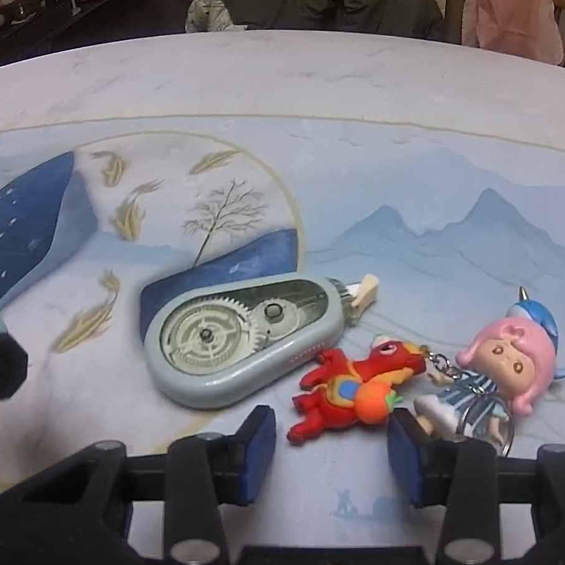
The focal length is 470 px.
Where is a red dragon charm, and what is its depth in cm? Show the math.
Pixel: (349, 392)
Opposite edges: (293, 402), (425, 369)
Apparent size = √((425 − 293)² + (402 − 369)²) = 136 px
Physical size ≈ 4.9 cm
Distance from the camera = focal length × physical size ÷ apparent size = 470 × 4.9 ÷ 136 = 16.9 cm
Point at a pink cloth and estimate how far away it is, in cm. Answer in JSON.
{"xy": [508, 14], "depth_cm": 75.9}
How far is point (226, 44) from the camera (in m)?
0.392
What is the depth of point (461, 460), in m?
0.088
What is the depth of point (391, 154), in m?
0.275
